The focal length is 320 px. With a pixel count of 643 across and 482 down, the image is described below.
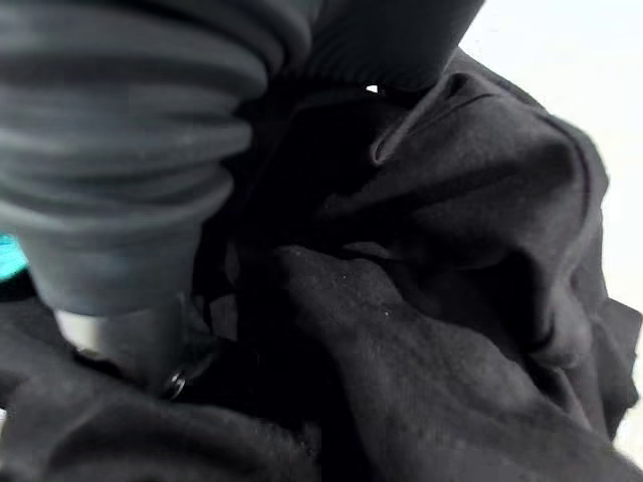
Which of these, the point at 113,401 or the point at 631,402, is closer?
the point at 113,401

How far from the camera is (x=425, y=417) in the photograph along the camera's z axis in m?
0.073

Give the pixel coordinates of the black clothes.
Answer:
(431, 301)

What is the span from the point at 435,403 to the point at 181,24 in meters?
0.093

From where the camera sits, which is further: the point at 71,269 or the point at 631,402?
the point at 631,402

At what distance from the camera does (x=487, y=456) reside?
6.9 cm

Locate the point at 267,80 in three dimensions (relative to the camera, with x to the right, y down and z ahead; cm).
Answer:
(-1.0, -4.5, 8.1)

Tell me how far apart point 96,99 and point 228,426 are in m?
0.070

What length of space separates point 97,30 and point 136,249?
0.139ft

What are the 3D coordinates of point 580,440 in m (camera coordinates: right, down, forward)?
(0.064, 0.043, 0.074)

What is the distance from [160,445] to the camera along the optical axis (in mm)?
71

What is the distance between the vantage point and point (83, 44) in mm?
49

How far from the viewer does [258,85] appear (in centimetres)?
6.9

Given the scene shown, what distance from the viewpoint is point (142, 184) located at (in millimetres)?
66

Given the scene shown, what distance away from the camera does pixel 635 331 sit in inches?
5.75

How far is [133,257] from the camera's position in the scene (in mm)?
74

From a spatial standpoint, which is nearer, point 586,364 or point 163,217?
point 163,217
